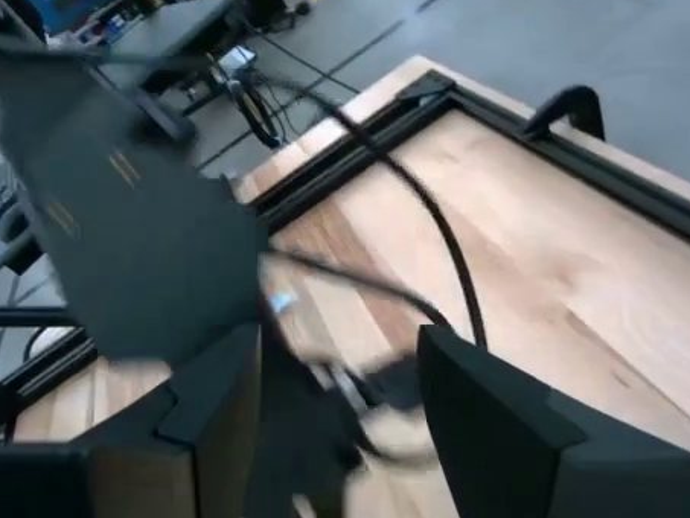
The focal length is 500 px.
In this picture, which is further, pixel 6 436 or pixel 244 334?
pixel 6 436

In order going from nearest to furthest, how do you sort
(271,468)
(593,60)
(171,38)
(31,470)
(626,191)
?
(31,470) → (271,468) → (626,191) → (171,38) → (593,60)

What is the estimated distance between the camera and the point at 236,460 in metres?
0.082

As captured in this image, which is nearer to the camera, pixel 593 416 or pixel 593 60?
pixel 593 416

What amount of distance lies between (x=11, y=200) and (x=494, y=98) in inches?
37.88

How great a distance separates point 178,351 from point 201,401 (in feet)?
0.267

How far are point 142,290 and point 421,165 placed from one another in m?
0.489

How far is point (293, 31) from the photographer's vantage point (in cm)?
374.5

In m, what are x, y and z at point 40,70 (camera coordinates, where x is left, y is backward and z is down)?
(0.139, -0.210, -0.086)

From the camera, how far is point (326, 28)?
347.7 centimetres

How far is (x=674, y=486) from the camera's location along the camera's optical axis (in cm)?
4.5

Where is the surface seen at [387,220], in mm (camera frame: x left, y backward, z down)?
(-46, -559, -43)

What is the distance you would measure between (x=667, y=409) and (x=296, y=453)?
27.0cm

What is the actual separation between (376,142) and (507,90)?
165.9 cm

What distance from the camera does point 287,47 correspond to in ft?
11.846

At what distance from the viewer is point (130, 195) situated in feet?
0.483

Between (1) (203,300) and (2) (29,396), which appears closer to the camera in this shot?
(1) (203,300)

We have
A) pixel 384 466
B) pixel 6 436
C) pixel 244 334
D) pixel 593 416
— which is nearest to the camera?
pixel 593 416

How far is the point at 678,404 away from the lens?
1.076 ft

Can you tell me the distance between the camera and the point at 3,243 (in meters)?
0.918

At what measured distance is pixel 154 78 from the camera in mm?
960

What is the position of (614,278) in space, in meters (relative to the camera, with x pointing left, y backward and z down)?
(-0.205, -0.399, 0.015)

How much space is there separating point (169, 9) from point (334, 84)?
171.6 cm
